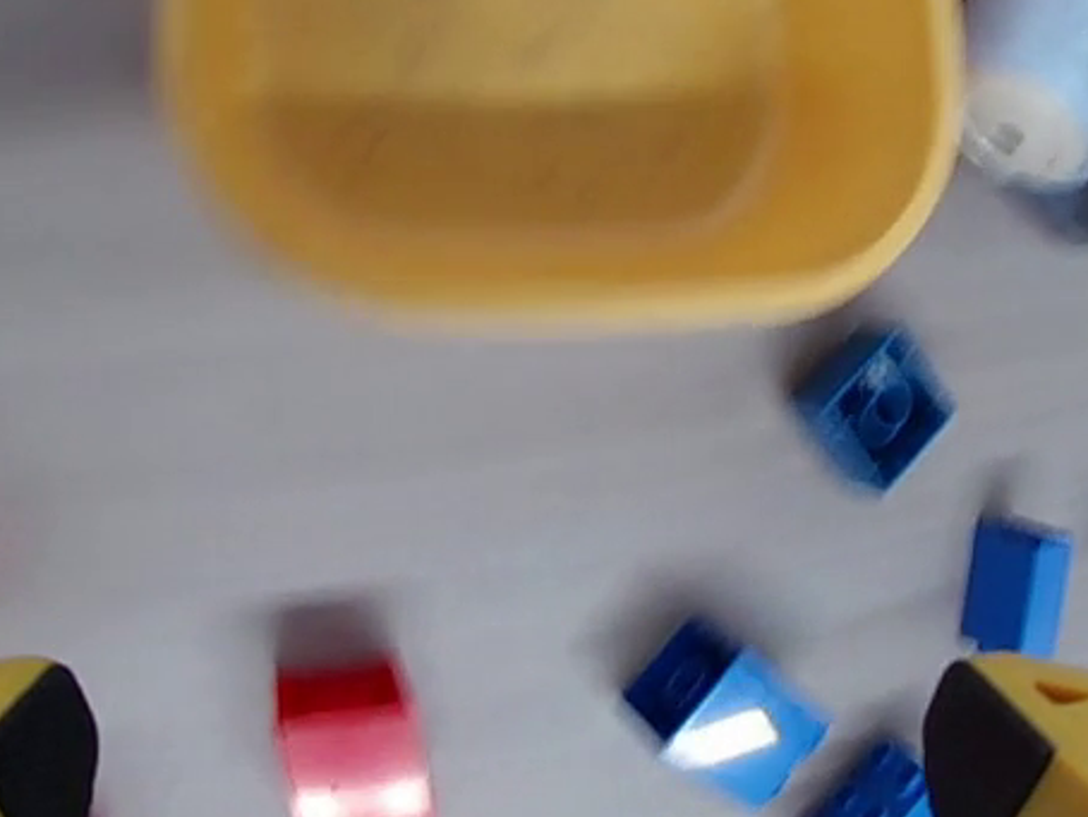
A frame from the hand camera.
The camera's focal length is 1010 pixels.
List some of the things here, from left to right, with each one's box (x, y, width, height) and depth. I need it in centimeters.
1. blue toy brick: [623, 618, 206, 189]; 22.0 cm
2. blue toy brick: [793, 328, 163, 163]; 25.0 cm
3. blue toy brick: [961, 518, 113, 138]; 24.9 cm

